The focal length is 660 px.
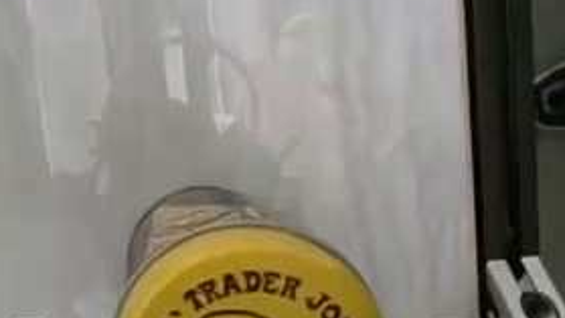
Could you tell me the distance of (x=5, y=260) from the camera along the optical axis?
0.663ft

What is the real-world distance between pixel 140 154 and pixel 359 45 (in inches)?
3.18

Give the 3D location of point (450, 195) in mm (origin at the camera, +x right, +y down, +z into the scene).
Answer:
(57, 13, 237)

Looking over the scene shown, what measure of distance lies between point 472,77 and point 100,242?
13.6 cm

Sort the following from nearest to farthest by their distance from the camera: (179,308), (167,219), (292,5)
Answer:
(179,308)
(167,219)
(292,5)

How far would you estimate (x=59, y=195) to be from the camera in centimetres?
20.6

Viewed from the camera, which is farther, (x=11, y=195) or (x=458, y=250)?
(x=458, y=250)

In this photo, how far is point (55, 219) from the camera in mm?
206

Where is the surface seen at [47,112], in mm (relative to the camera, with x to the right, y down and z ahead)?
(-76, -15, 205)

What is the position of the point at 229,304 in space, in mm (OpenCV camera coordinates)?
(-8, 23, 102)

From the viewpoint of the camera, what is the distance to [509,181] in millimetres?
238

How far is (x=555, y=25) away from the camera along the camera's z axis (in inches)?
44.11

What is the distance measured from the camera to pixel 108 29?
0.687ft

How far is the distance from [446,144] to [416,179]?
16mm

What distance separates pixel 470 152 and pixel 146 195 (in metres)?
0.112

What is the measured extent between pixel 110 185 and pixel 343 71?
0.086 meters

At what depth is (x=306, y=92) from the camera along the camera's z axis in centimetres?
22.5

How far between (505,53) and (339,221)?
0.257 ft

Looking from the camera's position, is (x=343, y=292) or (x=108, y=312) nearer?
(x=343, y=292)

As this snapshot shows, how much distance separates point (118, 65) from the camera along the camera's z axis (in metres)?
0.210

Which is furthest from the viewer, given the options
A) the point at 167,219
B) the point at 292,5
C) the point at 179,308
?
the point at 292,5

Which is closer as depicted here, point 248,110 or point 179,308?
point 179,308

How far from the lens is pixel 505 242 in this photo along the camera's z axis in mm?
239
